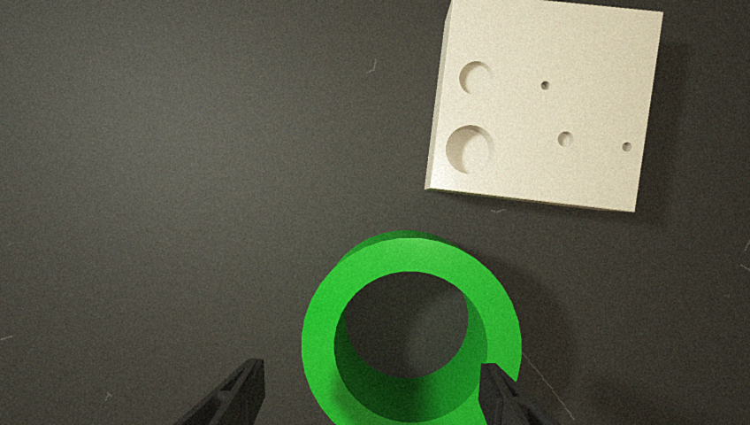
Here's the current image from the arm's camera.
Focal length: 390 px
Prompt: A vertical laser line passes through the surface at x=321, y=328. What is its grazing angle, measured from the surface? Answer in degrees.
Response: 90°

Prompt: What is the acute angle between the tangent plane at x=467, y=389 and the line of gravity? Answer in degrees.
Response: 0°

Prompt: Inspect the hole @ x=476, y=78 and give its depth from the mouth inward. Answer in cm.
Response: 0.5 cm

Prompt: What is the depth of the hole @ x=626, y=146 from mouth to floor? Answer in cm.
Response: 0.5 cm

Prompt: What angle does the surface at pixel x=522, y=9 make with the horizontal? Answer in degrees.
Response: 0°

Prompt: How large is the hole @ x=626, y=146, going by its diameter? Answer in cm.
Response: 0.5 cm

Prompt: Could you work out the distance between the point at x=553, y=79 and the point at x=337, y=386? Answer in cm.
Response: 19.0 cm

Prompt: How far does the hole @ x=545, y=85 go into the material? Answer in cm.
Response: 0.5 cm

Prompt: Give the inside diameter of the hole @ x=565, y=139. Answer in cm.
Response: 0.8 cm

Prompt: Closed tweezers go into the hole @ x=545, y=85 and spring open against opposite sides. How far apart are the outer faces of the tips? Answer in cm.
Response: 0.5 cm

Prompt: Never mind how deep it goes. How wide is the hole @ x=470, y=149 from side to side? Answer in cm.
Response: 2.5 cm

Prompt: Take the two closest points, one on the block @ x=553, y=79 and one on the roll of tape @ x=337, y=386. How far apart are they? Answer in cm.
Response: 2.6 cm

